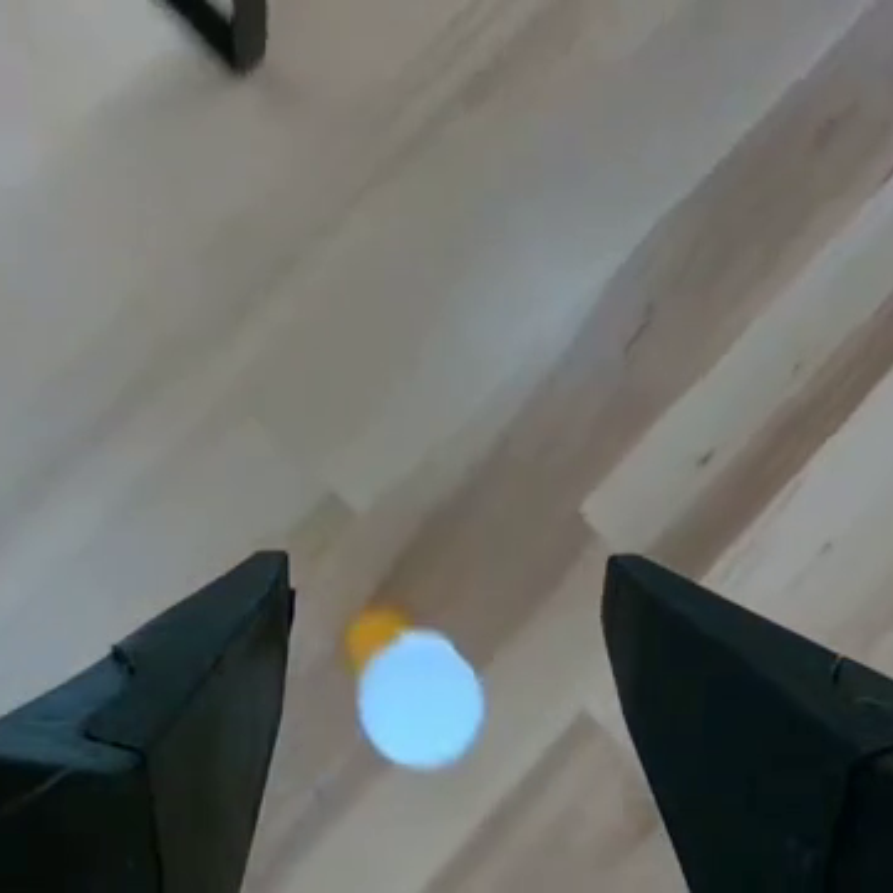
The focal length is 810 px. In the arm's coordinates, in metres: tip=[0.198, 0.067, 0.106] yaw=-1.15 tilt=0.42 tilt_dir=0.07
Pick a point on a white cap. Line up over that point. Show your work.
White cap: pixel (420, 693)
Where the gripper would land: (363, 542)
Gap right in the picture ≈ 0.005 m
Gap up in the picture ≈ -0.028 m
Picture right, in the arm's axes = (cos(yaw), sin(yaw)) = (cos(-1.15), sin(-1.15)) = (0.408, -0.913)
Picture up, in the arm's axes = (-sin(yaw), cos(yaw)) = (0.913, 0.408)
Move = gap right × picture right + gap up × picture up = 0.005 × (0.408, -0.913) + (-0.028) × (0.913, 0.408) = (-0.024, -0.016) m
New position = tip + move = (0.198, 0.067) + (-0.024, -0.016) = (0.174, 0.051) m
Length of the move = √((-0.024)² + (-0.016)²) = 0.029 m
Lined up already (within 0.02 m)? 0.029 ≥ 0.02, so no
